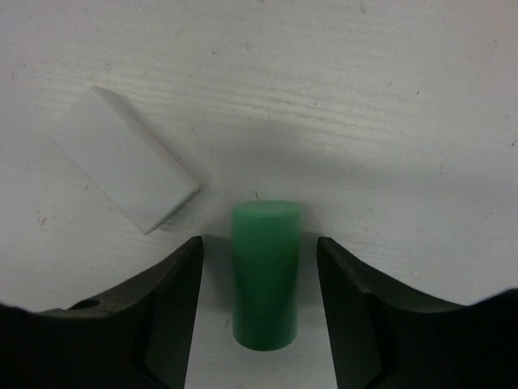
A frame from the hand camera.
Query: you're the gripper. is the green cylinder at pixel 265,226 less than 10 mm from your fingertips?
Result: nope
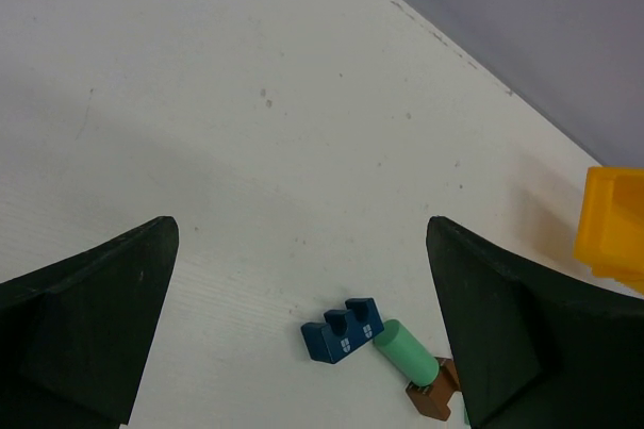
Query: you're the gripper. is the green cylinder less than 100 mm from your fingertips?
Result: nope
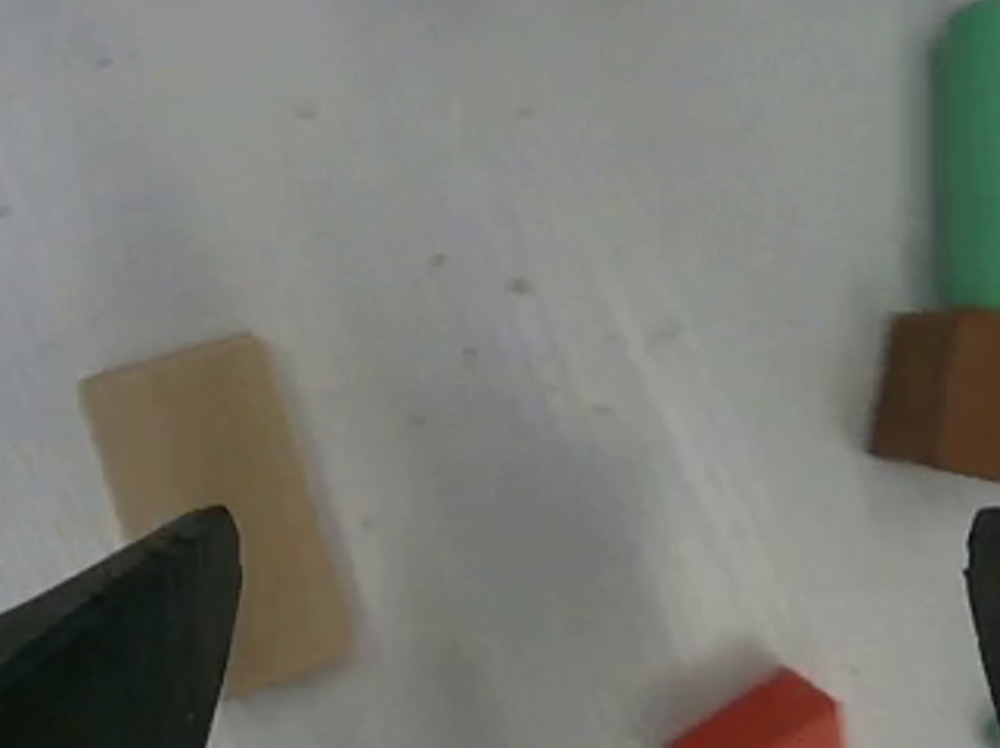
Query: you're the gripper. is the brown wooden block at pixel 187,426 less than 40 mm from your fingertips?
Result: nope
